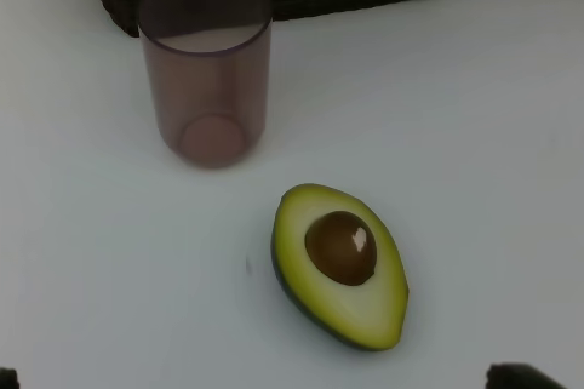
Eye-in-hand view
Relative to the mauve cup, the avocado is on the right in the image.
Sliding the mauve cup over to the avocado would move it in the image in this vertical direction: down.
